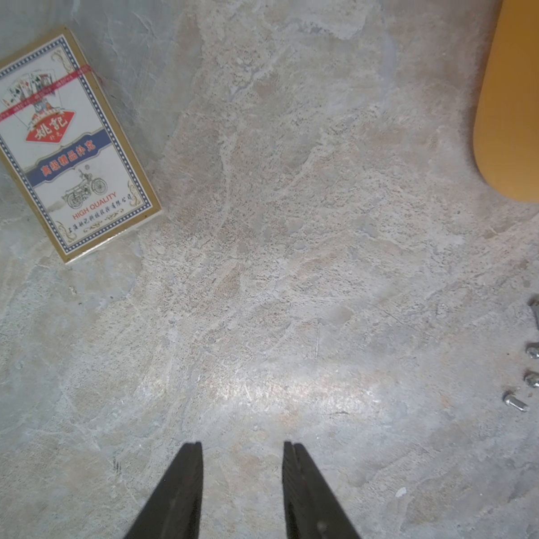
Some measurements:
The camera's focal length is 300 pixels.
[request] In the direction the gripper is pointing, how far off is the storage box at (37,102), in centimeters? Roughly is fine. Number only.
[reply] 10
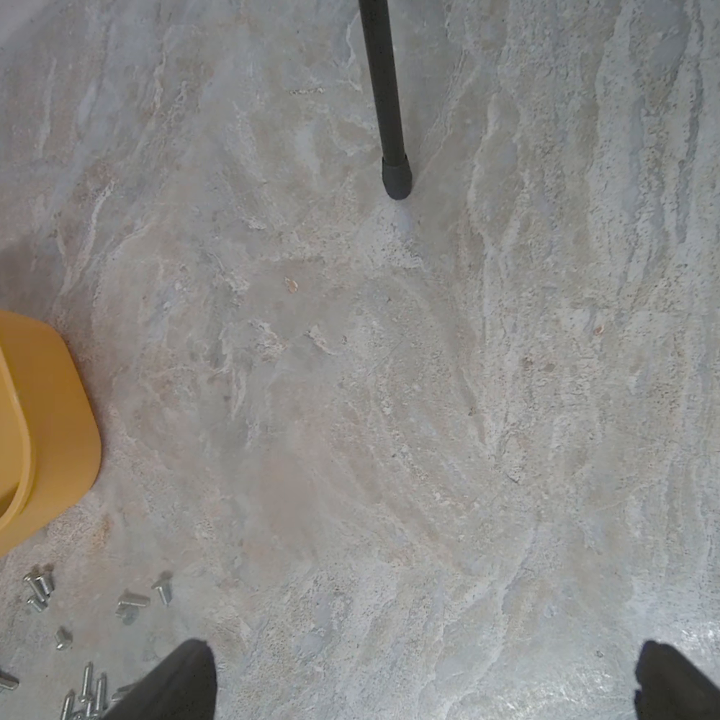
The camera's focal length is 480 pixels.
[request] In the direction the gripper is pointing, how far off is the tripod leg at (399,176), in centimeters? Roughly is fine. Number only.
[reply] 25
